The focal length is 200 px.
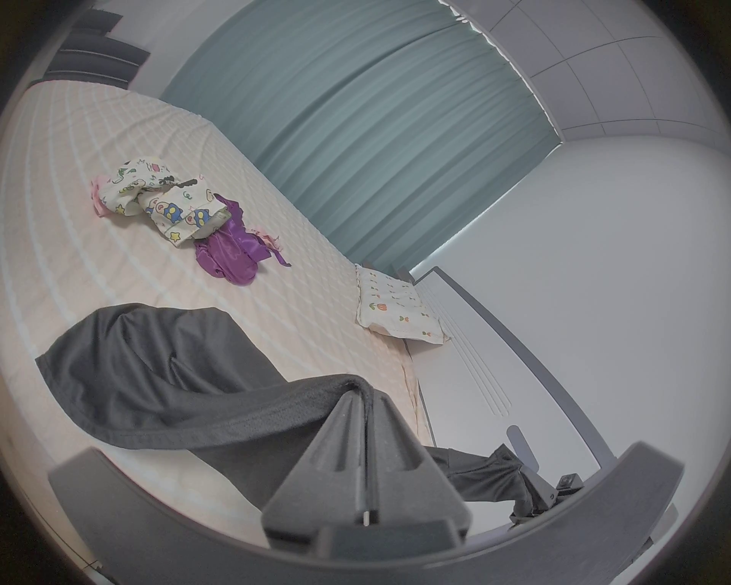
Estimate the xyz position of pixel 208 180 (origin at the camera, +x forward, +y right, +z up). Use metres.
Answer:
(0.531, -0.555, 0.398)

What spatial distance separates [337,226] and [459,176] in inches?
44.79

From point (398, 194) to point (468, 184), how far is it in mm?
632

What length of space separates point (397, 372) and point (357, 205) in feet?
4.294

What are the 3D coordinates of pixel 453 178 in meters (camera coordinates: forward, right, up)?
(1.443, 0.754, 0.958)

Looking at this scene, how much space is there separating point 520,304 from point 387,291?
26.49 inches

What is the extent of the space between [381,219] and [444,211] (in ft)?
1.838

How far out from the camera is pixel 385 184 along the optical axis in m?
1.469

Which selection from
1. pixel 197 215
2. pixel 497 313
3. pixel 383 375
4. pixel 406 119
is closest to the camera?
pixel 197 215

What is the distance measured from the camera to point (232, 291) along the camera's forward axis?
38.1 cm

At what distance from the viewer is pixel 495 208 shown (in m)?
1.414

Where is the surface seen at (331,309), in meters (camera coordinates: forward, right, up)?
(0.690, -0.116, -0.062)

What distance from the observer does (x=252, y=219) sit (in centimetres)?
64.1

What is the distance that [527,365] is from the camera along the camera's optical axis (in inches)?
19.61

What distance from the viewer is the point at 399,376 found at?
0.755 meters

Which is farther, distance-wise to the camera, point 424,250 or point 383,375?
point 424,250

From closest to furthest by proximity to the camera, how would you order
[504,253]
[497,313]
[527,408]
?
[527,408], [497,313], [504,253]

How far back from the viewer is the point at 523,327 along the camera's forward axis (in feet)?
1.990

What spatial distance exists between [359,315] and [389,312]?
14.0cm

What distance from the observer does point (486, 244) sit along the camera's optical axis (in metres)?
1.178

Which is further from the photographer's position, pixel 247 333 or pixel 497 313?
pixel 497 313

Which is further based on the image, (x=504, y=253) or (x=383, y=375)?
(x=504, y=253)

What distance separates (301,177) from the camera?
4.660 ft
